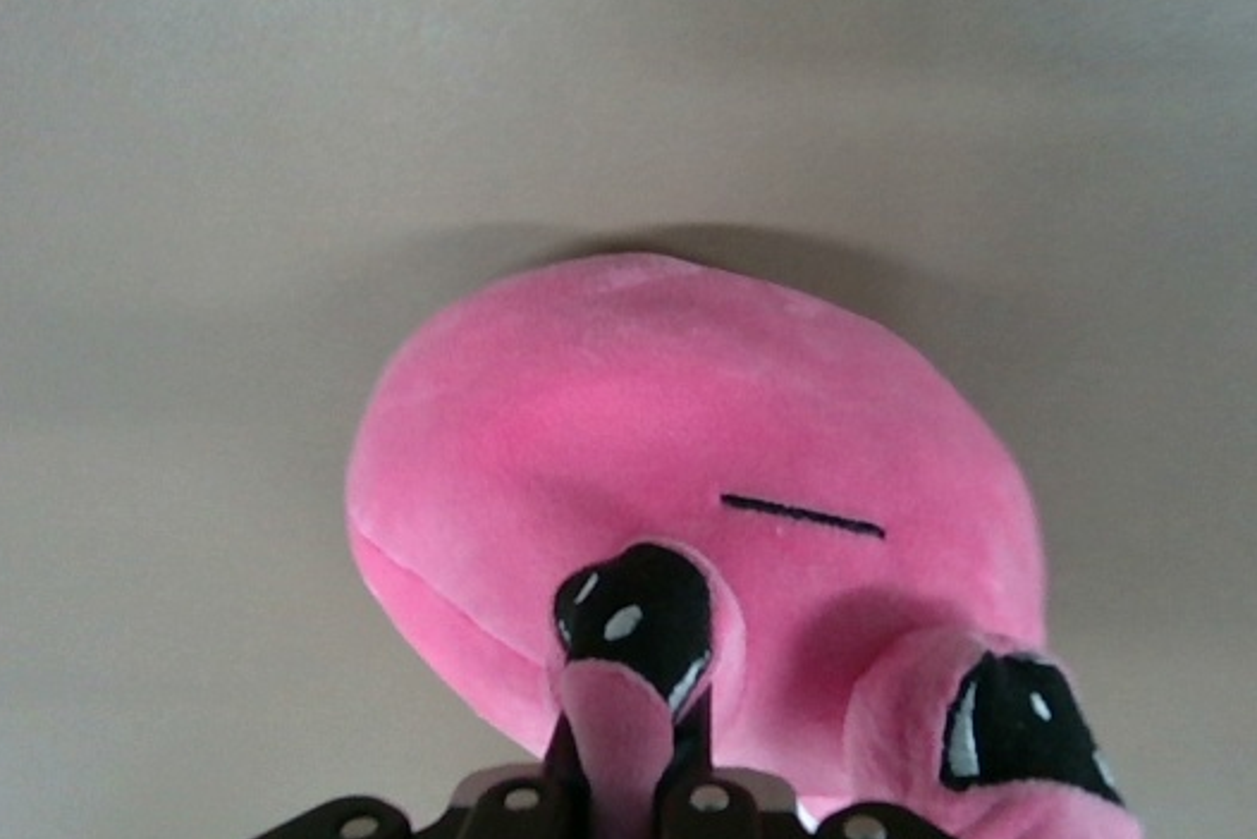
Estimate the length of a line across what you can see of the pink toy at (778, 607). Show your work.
Real size ≈ 13.1 cm
Edge pixels: (476, 708), (1034, 523)
Size in the image = √((1034 − 476)² + (708 − 523)²) = 588 px
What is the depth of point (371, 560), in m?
0.217
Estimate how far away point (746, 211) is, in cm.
28.3
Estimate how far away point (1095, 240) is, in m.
0.289
